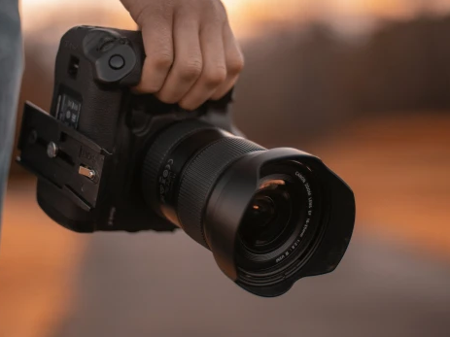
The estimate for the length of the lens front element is 0.054 metres.
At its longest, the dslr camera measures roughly 0.231 metres.
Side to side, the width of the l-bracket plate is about 0.041 metres.
